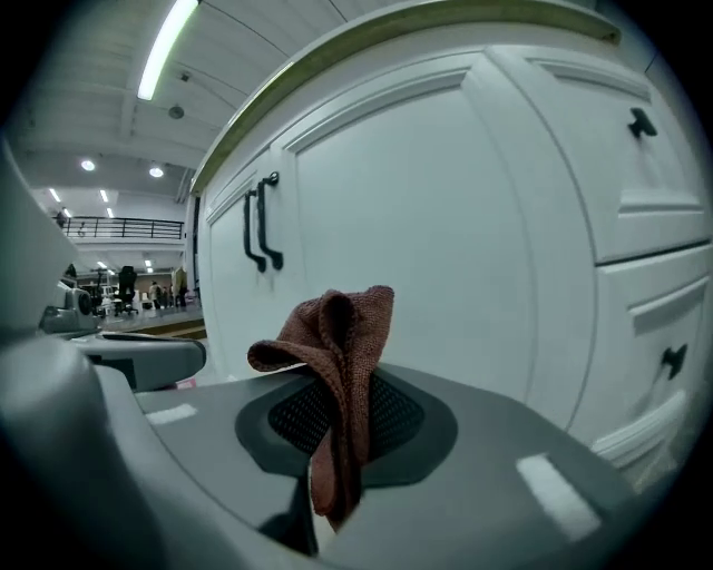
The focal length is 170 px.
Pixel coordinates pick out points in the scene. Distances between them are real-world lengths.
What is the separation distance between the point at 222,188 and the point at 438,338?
1.420ft

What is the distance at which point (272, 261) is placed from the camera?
6.95 inches

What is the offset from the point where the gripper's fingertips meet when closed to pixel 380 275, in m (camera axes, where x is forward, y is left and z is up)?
(0.023, -0.026, 0.056)

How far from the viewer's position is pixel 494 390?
89 millimetres

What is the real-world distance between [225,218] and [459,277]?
37.6 centimetres

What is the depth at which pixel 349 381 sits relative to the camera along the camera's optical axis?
3.31 inches

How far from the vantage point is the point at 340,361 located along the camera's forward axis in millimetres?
86

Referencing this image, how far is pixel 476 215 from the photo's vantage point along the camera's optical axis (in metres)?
0.09

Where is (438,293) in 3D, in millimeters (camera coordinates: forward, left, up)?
(109, -57, -9)

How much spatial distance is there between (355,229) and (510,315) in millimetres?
131

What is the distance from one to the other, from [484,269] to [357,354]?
9.6 centimetres

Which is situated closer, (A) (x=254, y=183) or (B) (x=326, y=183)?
(B) (x=326, y=183)

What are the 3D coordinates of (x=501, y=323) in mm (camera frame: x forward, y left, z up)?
(89, -97, -29)

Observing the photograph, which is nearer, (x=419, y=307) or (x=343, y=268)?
(x=419, y=307)

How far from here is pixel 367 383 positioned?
0.09m

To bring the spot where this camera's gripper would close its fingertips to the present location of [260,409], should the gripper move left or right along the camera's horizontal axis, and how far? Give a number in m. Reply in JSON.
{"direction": "left", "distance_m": 0.026}

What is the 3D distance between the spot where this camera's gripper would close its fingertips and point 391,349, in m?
0.04

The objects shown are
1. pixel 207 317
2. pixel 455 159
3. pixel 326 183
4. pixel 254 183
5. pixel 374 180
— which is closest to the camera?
pixel 455 159

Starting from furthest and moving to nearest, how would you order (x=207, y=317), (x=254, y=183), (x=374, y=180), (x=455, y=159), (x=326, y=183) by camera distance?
1. (x=207, y=317)
2. (x=254, y=183)
3. (x=326, y=183)
4. (x=374, y=180)
5. (x=455, y=159)

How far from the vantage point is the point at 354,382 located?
0.08 meters

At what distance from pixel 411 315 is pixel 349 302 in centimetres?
5.4

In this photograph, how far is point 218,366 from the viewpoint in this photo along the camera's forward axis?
327 millimetres

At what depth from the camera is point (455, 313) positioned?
0.10m

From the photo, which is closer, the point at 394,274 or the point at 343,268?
the point at 394,274

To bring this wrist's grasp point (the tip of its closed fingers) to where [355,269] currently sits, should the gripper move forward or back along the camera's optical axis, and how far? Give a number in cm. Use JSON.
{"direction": "forward", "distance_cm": 3.3}

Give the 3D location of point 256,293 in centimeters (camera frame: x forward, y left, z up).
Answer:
(21.0, 13.4, -1.8)

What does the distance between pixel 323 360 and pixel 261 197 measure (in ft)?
0.57
